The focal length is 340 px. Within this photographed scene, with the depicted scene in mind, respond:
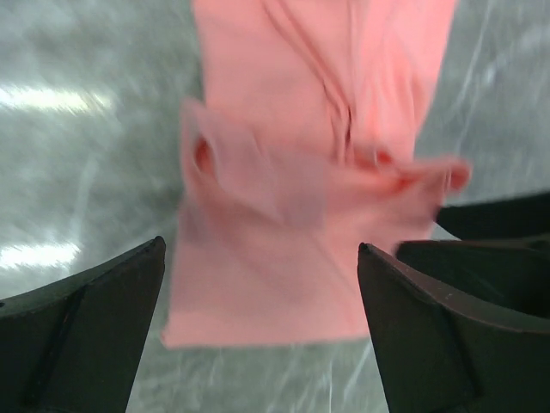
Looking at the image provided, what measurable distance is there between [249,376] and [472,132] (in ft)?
1.043

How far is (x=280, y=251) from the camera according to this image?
254 millimetres

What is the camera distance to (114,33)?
0.203 meters

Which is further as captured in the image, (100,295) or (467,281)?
(467,281)

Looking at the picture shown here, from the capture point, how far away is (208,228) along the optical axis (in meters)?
0.230

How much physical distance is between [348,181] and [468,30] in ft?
0.648

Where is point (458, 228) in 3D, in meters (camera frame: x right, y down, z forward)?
(0.139, 0.015, 0.252)

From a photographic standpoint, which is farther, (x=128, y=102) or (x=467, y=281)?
(x=128, y=102)

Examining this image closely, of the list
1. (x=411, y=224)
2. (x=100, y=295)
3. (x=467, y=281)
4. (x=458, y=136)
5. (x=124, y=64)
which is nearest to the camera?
(x=100, y=295)

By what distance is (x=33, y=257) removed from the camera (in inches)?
8.30

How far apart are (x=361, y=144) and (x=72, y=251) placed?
0.710 feet

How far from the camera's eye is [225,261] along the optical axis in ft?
0.790

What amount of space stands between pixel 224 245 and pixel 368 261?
12.6 cm

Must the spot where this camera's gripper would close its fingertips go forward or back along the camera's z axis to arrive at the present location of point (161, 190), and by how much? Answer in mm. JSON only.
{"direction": "forward", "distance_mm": 83}

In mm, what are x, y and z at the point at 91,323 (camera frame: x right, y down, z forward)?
(-50, 31, 91)

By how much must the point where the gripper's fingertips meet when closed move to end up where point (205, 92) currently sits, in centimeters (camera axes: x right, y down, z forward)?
(-3.7, -9.0, 6.1)

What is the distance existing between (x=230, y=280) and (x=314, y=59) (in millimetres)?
169

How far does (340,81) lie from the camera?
24.2 cm

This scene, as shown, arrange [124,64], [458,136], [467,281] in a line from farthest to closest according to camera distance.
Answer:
[458,136] > [124,64] > [467,281]

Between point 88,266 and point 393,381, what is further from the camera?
point 88,266

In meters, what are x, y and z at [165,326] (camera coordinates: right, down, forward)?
(-0.081, 0.088, 0.250)

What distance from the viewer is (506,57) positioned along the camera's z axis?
0.334 metres

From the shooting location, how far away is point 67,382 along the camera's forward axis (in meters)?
0.081

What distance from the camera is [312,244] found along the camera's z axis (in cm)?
26.4

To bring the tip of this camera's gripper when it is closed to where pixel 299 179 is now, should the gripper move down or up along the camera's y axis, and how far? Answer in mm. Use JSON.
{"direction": "up", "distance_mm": 39}

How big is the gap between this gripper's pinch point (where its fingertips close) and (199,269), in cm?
10.3

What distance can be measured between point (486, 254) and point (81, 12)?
262 millimetres
